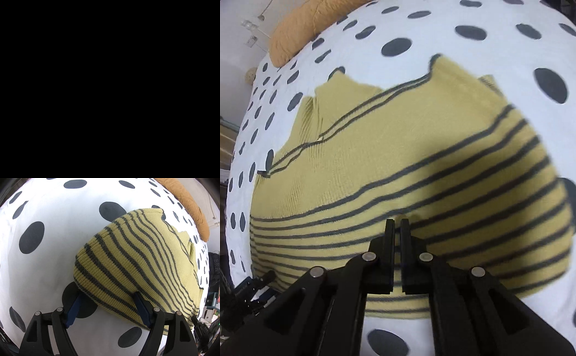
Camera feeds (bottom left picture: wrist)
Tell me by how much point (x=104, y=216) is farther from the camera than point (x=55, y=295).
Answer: 33 millimeters
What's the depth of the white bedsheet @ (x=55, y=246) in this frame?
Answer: 143 millimeters
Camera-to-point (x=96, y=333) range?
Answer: 155 millimeters
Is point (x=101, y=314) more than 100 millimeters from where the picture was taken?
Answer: yes
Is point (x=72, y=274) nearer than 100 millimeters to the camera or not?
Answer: no
